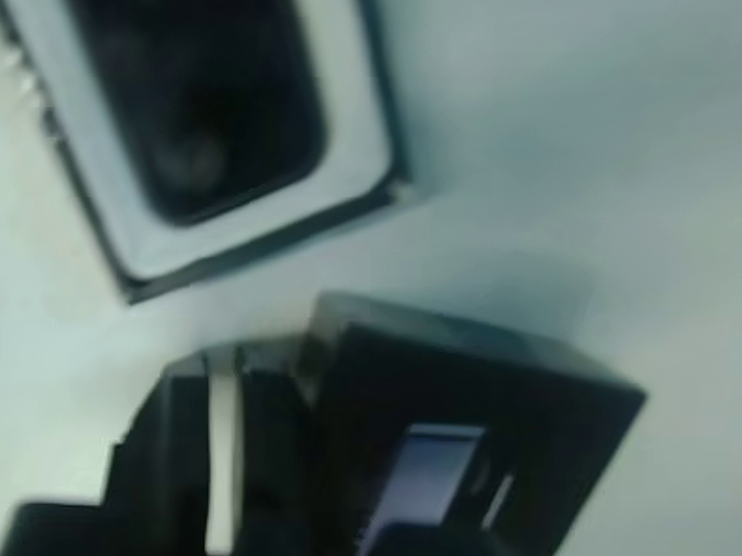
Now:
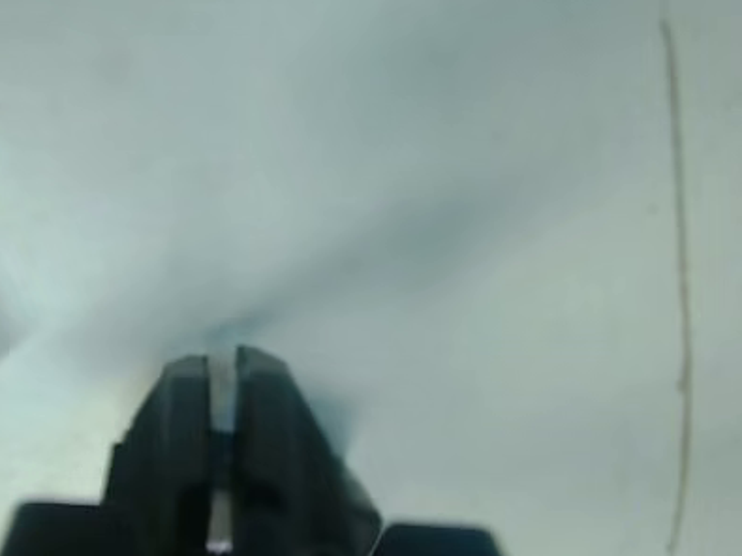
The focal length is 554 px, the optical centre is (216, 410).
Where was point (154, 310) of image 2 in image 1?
[571, 212]
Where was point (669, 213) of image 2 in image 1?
out of view
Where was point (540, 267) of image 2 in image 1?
out of view
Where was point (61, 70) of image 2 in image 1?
out of view
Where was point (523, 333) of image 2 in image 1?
out of view
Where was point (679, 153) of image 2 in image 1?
out of view
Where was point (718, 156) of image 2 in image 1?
out of view
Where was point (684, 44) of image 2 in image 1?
out of view
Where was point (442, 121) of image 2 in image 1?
out of view
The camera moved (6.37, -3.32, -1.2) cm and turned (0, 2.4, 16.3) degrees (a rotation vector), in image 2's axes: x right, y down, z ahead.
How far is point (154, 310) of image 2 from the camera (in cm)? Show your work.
In image 1: (571, 212)
Lens distortion: small
Corrected for the turn = (571, 212) rotated by (0, -2.4, -16.3) degrees = (472, 130)
Disparity in x = 472 - 154 = 318 px
Pixels from centre = 472 - 216 = 256 px
Depth = (focal length × move right - pixels from centre × move ahead) / disparity = (554 × 6.37 - 256 × (-1.2)) / 318 = (3528.98 - (-307.2)) / 318 = 3836.18 / 318 = 12.1 cm
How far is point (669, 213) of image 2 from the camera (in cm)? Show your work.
In image 1: out of view, so can't triangulate
Estimated depth ≈ 12.5 cm
